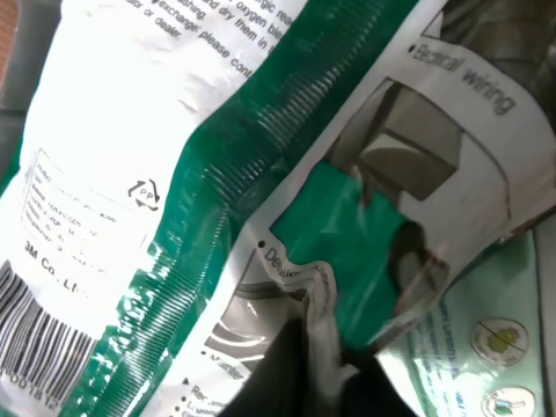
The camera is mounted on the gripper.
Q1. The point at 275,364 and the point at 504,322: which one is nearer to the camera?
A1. point at 275,364

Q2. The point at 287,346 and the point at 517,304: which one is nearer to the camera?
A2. point at 287,346

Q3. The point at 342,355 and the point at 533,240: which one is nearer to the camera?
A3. point at 342,355

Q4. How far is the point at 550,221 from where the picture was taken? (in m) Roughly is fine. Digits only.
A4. 0.10

